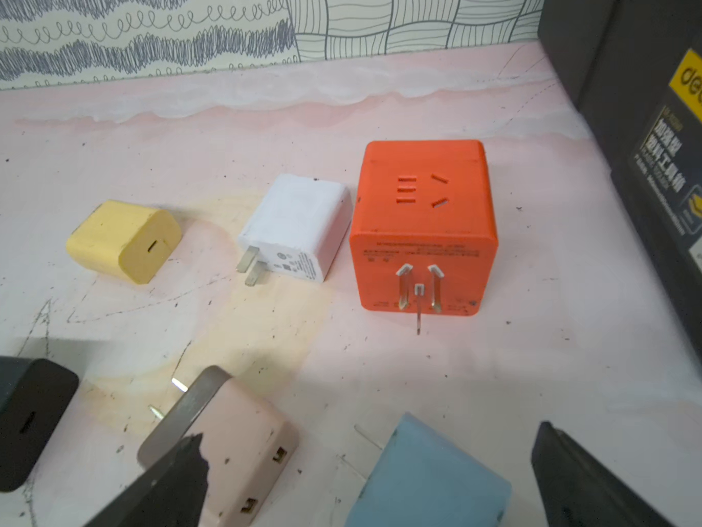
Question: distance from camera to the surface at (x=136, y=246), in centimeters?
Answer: 20.5 cm.

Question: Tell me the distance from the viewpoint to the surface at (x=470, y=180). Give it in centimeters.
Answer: 14.9 cm.

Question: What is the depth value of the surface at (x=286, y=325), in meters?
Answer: 0.189 m.

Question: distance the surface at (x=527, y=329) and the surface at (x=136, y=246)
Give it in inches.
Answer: 8.6 in.

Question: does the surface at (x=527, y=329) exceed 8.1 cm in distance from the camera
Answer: Yes.

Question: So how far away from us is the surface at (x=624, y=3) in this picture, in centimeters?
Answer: 18.9 cm.

